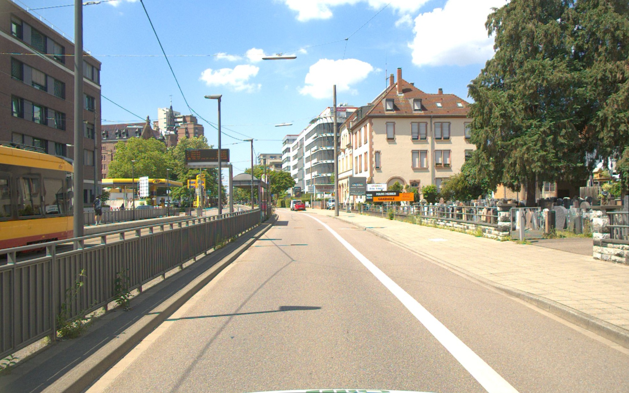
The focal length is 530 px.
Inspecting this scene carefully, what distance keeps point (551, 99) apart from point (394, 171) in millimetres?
40094

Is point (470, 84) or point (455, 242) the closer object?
point (455, 242)

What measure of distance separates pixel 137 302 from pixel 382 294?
12.1 feet

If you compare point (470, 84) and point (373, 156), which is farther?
point (373, 156)

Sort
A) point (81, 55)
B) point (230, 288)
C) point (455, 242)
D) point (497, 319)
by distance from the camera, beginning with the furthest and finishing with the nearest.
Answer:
point (455, 242) > point (230, 288) > point (497, 319) > point (81, 55)

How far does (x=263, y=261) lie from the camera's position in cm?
1313

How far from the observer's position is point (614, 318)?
249 inches

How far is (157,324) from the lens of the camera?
631cm

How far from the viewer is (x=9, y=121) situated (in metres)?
42.5

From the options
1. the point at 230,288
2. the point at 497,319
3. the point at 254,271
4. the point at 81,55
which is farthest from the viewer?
the point at 254,271

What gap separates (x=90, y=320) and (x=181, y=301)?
5.80 feet

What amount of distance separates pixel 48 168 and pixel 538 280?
16.0 metres

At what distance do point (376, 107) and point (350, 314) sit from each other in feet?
200

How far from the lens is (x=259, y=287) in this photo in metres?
9.29

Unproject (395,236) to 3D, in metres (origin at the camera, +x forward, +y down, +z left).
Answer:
(21.72, 1.68, -3.12)

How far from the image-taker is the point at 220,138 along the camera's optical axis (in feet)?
56.5

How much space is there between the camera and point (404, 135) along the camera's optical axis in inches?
2594

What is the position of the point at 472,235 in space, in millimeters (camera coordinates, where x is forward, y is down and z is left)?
(19617, 1504, -5677)

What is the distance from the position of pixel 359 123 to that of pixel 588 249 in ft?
189

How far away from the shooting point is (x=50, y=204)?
1815 cm

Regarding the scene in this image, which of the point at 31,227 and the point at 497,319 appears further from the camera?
the point at 31,227

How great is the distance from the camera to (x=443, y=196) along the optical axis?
177 ft

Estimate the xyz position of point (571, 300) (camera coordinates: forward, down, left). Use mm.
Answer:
(7468, 1444, -3554)
